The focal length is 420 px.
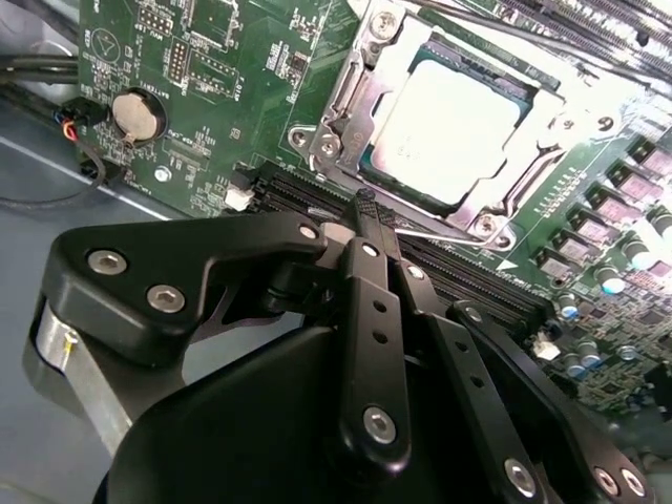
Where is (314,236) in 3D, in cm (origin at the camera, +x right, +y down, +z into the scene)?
(-0.5, -0.4, 11.3)

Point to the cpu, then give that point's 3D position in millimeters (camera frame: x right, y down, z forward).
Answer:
(446, 126), at (39, -43, 145)

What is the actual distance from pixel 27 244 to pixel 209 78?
0.095m

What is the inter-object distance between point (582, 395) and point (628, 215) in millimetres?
107

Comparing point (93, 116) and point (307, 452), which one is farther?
point (93, 116)

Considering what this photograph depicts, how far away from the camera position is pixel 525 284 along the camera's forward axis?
0.183m

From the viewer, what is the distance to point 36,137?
201 millimetres

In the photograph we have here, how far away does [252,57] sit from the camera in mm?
154

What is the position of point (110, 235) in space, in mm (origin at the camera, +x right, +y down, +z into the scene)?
(-42, -3, 78)

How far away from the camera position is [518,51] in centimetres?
13.3

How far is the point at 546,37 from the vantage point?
0.129 m

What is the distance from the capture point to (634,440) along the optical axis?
20.4cm

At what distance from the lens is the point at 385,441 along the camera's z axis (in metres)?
0.061

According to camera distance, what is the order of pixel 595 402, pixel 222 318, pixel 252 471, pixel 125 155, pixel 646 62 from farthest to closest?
pixel 595 402, pixel 125 155, pixel 646 62, pixel 222 318, pixel 252 471

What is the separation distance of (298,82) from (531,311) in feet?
0.457

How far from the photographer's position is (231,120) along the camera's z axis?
0.556ft

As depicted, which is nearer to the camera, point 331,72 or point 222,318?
point 222,318

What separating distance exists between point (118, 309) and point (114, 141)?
0.495ft
